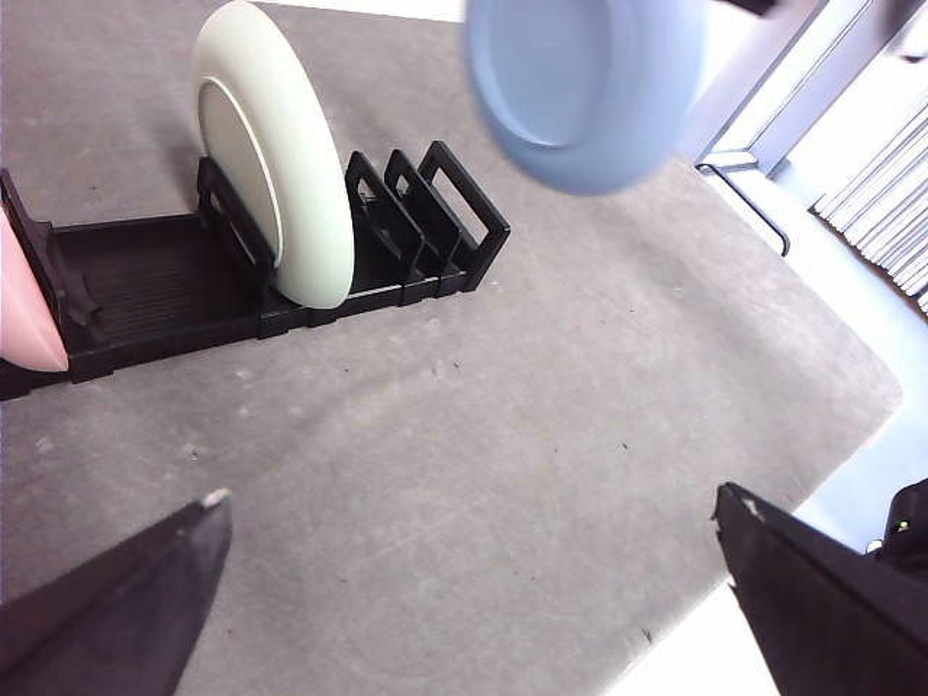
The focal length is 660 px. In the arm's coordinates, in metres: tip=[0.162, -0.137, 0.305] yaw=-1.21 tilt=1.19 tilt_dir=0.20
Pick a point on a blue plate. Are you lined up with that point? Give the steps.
Blue plate: at (582, 87)
Where the gripper would land if lowered straight down: below the image
Gap right in the image ≈ 0.065 m
Gap up in the image ≈ 0.277 m
Image right, in the arm's axes = (cos(yaw), sin(yaw)) = (cos(-1.21), sin(-1.21)) = (0.353, -0.936)
Image up, in the arm's axes = (-sin(yaw), cos(yaw)) = (0.936, 0.353)
Move = gap right × image right + gap up × image up = 0.065 × (0.353, -0.936) + 0.277 × (0.936, 0.353) = (0.282, 0.037) m
Target = tip + move = (0.162, -0.137) + (0.282, 0.037) = (0.444, -0.100) m
Length of the move = √(0.282² + 0.037²) = 0.284 m
Lined up (within 0.02 m)? 0.284 ≥ 0.02, so no
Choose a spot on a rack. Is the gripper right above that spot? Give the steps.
Rack: at (158, 277)
Where the gripper would land if lowered straight down: below the image
Gap right in the image ≈ -0.143 m
Gap up in the image ≈ 0.313 m
Image right, in the arm's axes = (cos(yaw), sin(yaw)) = (cos(-1.21), sin(-1.21)) = (0.353, -0.936)
Image up, in the arm's axes = (-sin(yaw), cos(yaw)) = (0.936, 0.353)
Move = gap right × image right + gap up × image up = -0.143 × (0.353, -0.936) + 0.313 × (0.936, 0.353) = (0.242, 0.244) m
Target = tip + move = (0.162, -0.137) + (0.242, 0.244) = (0.404, 0.107) m
Length of the move = √(0.242² + 0.244²) = 0.344 m
Lined up (within 0.02 m)? 0.344 ≥ 0.02, so no
